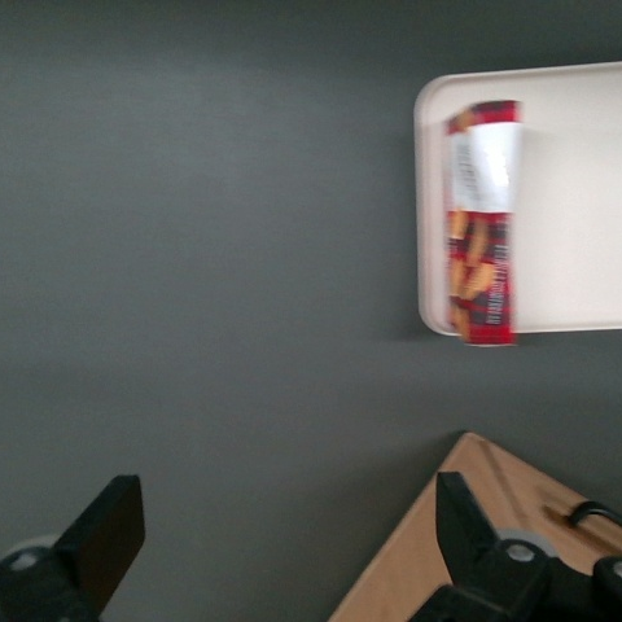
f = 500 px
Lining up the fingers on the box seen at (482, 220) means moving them 0.156 metres right and 0.090 metres up.
